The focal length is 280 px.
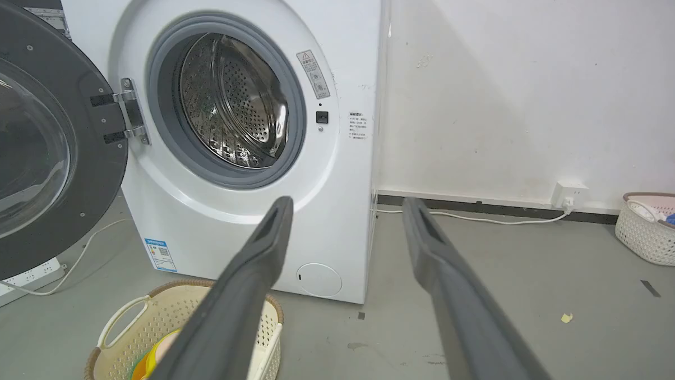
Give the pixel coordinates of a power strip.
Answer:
(17,278)

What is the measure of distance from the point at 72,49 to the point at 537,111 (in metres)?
1.186

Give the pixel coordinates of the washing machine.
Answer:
[342, 174]

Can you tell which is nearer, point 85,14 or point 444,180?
point 85,14

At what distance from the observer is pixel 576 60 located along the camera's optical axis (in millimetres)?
783

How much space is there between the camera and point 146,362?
0.502 metres

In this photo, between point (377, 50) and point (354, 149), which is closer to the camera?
point (377, 50)

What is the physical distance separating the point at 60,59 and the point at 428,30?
2.911 ft

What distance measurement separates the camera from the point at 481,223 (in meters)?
1.021

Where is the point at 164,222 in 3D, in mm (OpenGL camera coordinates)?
(-432, -81, -684)

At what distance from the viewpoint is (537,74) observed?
32.44 inches

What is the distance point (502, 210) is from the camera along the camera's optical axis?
1.040 m

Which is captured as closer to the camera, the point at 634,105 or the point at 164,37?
the point at 164,37

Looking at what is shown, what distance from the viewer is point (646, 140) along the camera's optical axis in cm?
83.3

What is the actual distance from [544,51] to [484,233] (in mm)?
602

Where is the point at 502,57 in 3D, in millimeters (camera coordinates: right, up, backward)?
(507, 407, -824)

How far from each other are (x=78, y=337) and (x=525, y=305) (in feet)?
3.629

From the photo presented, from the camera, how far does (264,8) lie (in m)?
0.433

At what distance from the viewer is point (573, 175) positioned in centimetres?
93.5

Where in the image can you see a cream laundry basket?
(117,326)
